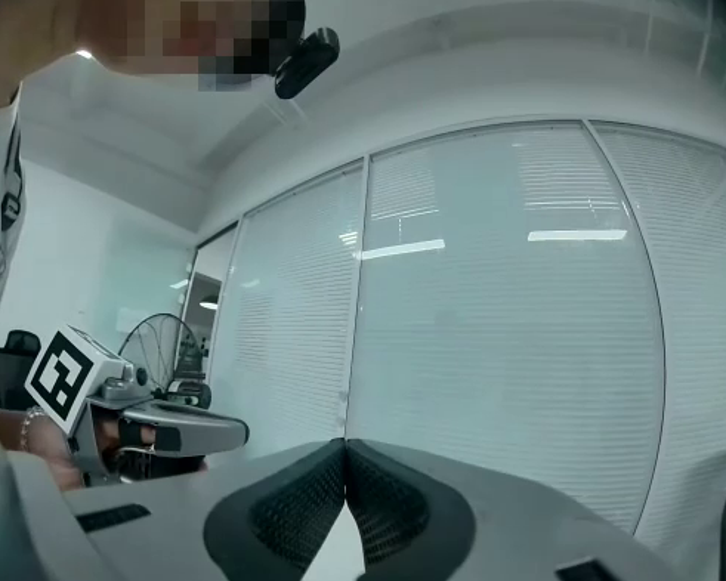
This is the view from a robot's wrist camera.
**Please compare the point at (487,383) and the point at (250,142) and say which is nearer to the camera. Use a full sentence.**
Checking the point at (487,383) against the point at (250,142), the one with less depth is the point at (487,383).

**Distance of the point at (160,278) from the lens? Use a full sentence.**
Looking through the camera, the point at (160,278) is about 1.78 metres away.

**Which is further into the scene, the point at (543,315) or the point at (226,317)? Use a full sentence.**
Checking the point at (543,315) against the point at (226,317), the farther from the camera turns out to be the point at (226,317).

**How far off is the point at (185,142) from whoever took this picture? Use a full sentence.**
Measured from the camera, the point at (185,142) is 1.89 metres away.

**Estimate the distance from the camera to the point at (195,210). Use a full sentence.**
From the lens, the point at (195,210) is about 2.20 metres away.

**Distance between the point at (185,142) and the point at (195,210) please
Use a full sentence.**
The distance from the point at (185,142) to the point at (195,210) is 0.80 metres.

